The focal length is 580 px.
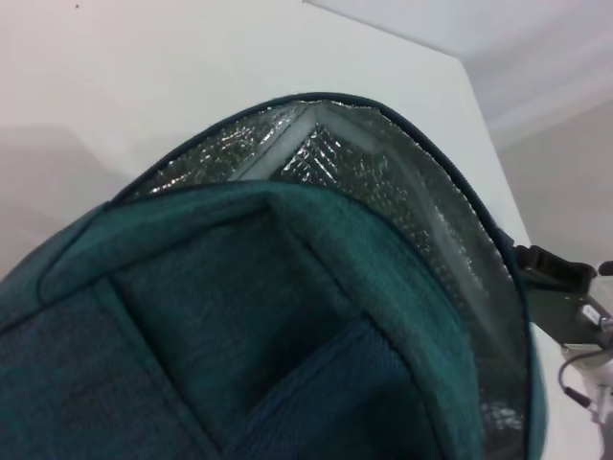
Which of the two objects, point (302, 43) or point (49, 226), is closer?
point (49, 226)

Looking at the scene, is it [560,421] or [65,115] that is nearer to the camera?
[65,115]

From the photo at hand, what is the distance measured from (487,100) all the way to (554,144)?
465mm

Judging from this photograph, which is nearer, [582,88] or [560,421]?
[560,421]

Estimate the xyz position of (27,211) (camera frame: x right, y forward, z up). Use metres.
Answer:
(-0.132, 0.286, 0.010)

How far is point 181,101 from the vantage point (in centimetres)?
39.0

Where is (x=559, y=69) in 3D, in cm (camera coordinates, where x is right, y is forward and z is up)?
(44.0, 99.9, 27.7)

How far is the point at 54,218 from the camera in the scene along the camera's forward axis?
0.294 meters

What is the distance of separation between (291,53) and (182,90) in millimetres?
154

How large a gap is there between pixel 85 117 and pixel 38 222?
7.3 cm

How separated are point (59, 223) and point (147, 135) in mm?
87

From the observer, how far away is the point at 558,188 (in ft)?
4.715

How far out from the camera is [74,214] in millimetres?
303

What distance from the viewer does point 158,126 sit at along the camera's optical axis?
367 mm

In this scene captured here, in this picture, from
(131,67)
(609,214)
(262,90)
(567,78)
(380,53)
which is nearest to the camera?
(131,67)

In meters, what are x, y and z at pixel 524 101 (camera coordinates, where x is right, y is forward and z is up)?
(0.426, 1.120, 0.251)

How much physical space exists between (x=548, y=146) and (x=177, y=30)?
48.61 inches

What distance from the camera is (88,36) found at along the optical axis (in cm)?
35.2

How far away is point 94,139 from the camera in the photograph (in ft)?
1.079

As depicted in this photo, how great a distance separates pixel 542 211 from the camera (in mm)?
1475

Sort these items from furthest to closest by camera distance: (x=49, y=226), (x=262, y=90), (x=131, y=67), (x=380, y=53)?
(x=380, y=53) > (x=262, y=90) > (x=131, y=67) > (x=49, y=226)

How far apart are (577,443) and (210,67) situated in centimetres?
60.8

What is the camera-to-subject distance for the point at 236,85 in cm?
44.0
